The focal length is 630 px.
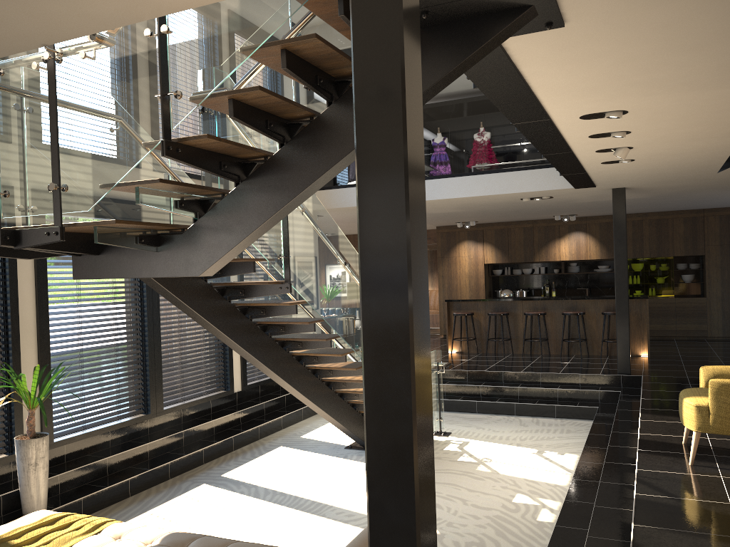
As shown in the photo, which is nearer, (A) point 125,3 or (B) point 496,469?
(A) point 125,3

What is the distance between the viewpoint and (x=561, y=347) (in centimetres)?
1107

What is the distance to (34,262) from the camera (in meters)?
5.92

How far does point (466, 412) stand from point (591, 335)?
325cm

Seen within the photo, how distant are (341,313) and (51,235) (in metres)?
2.98

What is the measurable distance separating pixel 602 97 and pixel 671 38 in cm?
105

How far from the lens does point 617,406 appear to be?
784 cm

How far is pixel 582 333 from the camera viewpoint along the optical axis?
1129 cm

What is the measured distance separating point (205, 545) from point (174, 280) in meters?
2.10

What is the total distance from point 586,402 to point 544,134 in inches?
196

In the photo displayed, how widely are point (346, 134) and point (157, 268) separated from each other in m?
1.36

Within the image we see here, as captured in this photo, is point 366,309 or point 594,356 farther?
point 594,356

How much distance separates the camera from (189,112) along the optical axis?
2856mm

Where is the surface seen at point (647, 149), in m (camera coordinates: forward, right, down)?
(6.24, 2.79, -1.31)

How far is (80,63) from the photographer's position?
3123mm

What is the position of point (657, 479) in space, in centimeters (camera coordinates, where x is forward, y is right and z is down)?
(456, 211, 143)

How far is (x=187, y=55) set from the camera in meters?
2.85

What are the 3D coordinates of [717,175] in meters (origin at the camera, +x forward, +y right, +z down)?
(8.22, 4.58, -1.39)

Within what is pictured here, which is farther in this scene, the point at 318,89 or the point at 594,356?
the point at 594,356

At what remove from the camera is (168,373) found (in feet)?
25.0

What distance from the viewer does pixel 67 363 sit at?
247 inches

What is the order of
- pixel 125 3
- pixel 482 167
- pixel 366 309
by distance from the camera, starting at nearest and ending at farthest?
pixel 366 309 → pixel 125 3 → pixel 482 167

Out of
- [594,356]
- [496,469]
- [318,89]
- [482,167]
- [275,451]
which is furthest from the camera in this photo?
[482,167]
